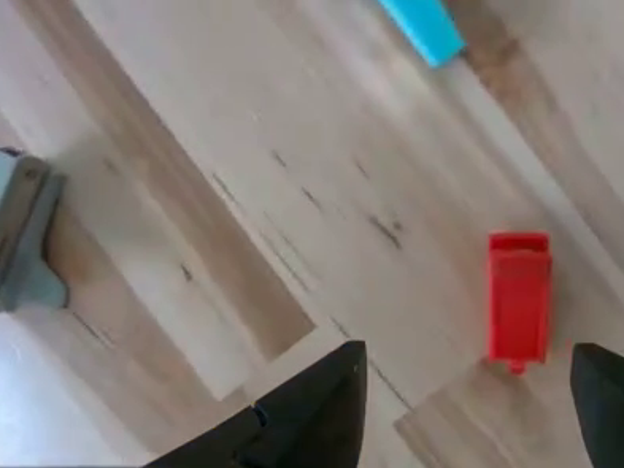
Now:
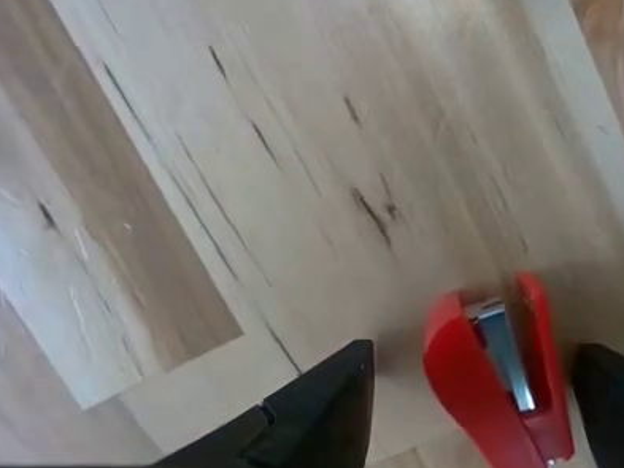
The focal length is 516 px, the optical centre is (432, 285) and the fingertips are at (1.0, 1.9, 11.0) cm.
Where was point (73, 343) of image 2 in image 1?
[209, 355]
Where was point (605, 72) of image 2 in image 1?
[511, 115]
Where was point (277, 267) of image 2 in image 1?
[332, 278]
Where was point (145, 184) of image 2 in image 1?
[245, 243]
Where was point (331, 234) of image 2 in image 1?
[362, 249]
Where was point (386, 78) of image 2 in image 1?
[380, 147]
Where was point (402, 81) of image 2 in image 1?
[390, 147]
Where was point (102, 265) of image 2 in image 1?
[222, 299]
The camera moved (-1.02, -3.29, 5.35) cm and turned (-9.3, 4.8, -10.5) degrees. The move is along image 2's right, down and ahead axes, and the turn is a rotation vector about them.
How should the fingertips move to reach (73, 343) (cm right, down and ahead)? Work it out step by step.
Match in image 1: (209, 355)
Lens distortion: small
Without the rotation = (209, 355) rotated by (9.3, -4.8, 10.5) degrees = (155, 225)
Shift in y = 225 - 343 = -118 px
Pixels from centre = 225 - 285 = -60 px
Depth = (focal length * move down - pixels from centre * move ahead) / shift = (516 * (-3.29) - (-60) * 5.35) / (-118) = (-1697.64 - (-321)) / (-118) = -1376.64 / (-118) = 11.7 cm
Right of the camera = (x - centre x) * depth / focal length = (73 - 432) * 11.7 / 516 = -8.1 cm
Down from the camera = (y - centre y) * depth / focal length = (343 - 285) * 11.7 / 516 = 1.3 cm
Offset = (right, down, depth) - fingertips = (-8.1, 1.3, 11.7) - (1.0, 1.9, 11.0) = (-9.1, -0.6, 0.7) cm
Between the fingers? no
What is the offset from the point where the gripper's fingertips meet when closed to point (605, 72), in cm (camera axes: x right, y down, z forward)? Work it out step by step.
Match in image 1: (511, 115)
Lens distortion: small
Without the rotation = (511, 115) rotated by (9.3, -4.8, 10.5) degrees = (510, 34)
Shift in x = 510 - 605 = -95 px
Pixels from centre = 510 - 432 = 78 px
Depth = (focal length * move right - pixels from centre * move ahead) / shift = (516 * (-1.02) - 78 * 5.35) / (-95) = (-526.32 - 417.3) / (-95) = -943.62 / (-95) = 9.9 cm
Right of the camera = (x - centre x) * depth / focal length = (605 - 432) * 9.9 / 516 = 3.3 cm
Down from the camera = (y - centre y) * depth / focal length = (72 - 285) * 9.9 / 516 = -4.1 cm
Offset = (right, down, depth) - fingertips = (3.3, -4.1, 9.9) - (1.0, 1.9, 11.0) = (2.3, -6.0, -1.1) cm
Between the fingers? no
